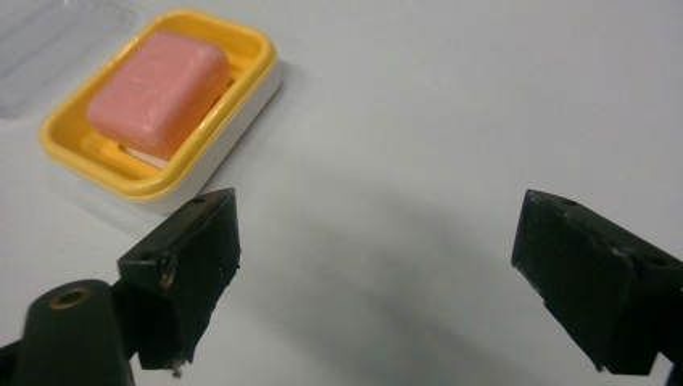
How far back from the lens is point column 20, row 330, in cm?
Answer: 17.9 centimeters
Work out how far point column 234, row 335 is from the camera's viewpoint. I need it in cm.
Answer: 17.3 centimeters
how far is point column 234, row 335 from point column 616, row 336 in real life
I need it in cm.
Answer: 15.6 centimeters
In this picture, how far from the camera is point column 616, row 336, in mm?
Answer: 65 millimeters
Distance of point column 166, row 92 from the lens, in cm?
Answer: 19.5 centimeters
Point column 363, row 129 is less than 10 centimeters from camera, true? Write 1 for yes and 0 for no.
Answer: 0
